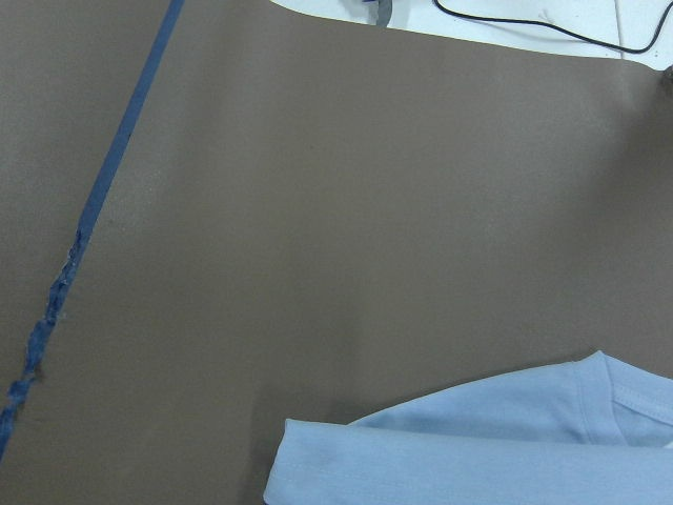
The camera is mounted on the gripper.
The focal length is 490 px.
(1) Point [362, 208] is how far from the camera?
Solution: approx. 0.304 metres
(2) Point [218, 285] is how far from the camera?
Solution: approx. 0.279 metres
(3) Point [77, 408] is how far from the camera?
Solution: approx. 0.249 metres
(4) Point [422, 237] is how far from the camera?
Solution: approx. 0.298 metres
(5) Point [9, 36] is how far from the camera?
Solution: approx. 0.345 metres
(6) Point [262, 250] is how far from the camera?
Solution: approx. 0.289 metres
